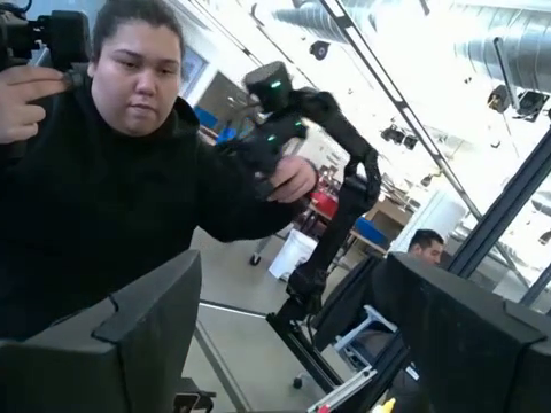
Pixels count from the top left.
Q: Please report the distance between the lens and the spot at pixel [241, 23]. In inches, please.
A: 185.7 inches.
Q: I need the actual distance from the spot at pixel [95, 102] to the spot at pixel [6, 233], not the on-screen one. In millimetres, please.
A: 227 millimetres.
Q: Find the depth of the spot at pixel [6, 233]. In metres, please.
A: 0.513 metres.
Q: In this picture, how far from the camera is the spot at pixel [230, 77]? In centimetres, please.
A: 485.8 centimetres.
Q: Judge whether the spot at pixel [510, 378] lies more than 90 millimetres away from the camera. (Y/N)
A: N.
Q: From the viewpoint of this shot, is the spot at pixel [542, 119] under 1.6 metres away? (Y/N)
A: N.
